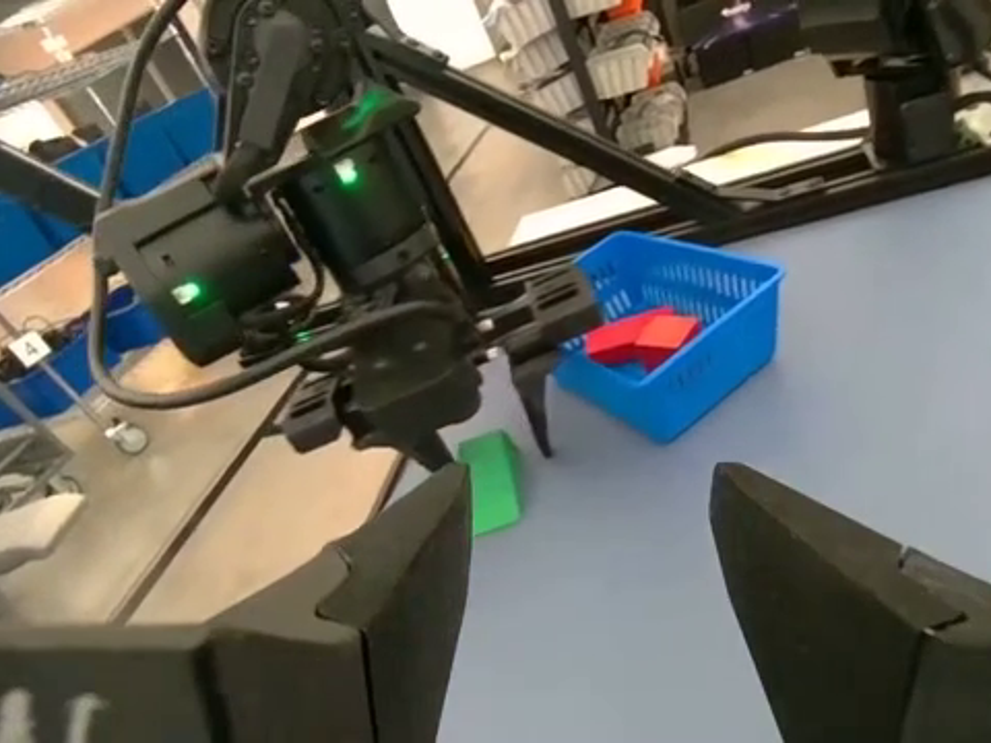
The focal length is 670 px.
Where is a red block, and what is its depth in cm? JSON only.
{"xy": [659, 327], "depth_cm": 41.7}
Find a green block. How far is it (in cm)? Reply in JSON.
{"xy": [490, 453], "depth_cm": 40.0}
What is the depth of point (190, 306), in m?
0.283
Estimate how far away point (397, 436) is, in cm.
31.7
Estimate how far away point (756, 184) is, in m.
0.539
